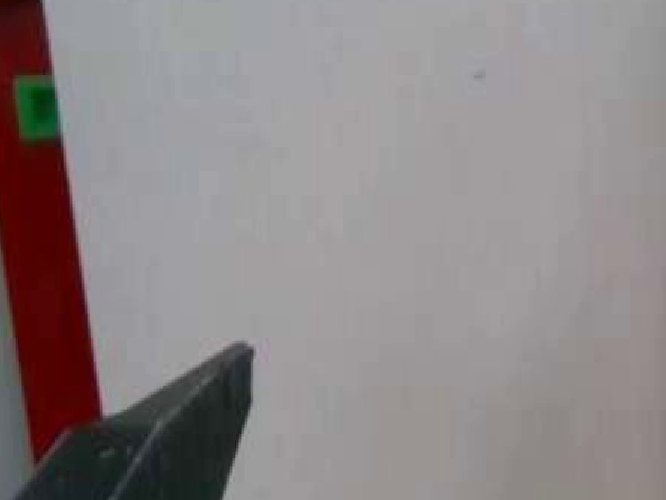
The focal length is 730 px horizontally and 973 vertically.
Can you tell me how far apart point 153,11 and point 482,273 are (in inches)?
9.41

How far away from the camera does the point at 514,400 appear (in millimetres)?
456

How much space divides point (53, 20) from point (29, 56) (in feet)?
0.56

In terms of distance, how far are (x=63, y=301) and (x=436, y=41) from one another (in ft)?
1.33

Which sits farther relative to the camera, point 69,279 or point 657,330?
point 69,279

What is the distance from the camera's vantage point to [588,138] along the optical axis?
1.392 ft

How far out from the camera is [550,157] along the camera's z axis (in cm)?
43.3

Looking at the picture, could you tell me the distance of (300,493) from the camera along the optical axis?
1.672 ft

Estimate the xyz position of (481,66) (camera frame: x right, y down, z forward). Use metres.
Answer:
(0.089, -0.082, 0.440)

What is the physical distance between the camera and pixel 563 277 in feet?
1.44

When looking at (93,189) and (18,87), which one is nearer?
(93,189)

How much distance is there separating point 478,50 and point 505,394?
0.529ft

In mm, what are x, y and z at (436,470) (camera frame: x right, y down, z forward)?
(68, 110, 478)

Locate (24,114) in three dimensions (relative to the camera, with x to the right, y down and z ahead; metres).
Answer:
(-0.252, -0.082, 0.691)

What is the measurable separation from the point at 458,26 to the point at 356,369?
0.17m

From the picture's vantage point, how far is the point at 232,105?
492 millimetres

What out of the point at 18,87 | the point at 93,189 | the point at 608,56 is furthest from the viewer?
the point at 18,87

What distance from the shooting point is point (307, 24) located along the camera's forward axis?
0.47 m

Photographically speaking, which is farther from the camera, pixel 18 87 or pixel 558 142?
pixel 18 87

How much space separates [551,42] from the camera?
1.395 feet

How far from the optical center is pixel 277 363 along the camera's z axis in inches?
19.82

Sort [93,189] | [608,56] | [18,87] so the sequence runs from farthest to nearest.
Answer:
[18,87] → [93,189] → [608,56]

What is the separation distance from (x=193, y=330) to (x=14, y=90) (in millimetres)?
277
